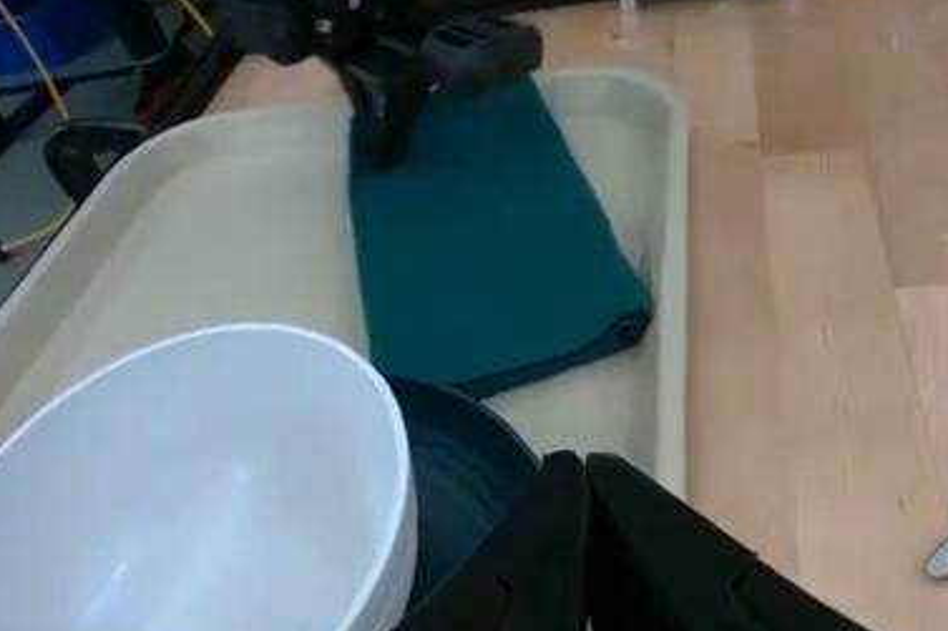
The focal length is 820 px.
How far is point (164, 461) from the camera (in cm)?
29.0
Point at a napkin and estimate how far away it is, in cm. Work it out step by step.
Position in the image: (486, 247)
Edge pixels: (360, 283), (597, 199)
Span in the image = sqrt((597 - 360)^2 + (283 - 199)^2) = 251 px
True span: about 12.3 cm
Depth = focal length * true span / span in the image = 820 * 12.3 / 251 = 40.2 cm
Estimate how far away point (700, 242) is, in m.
0.377
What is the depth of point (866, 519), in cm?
26.6
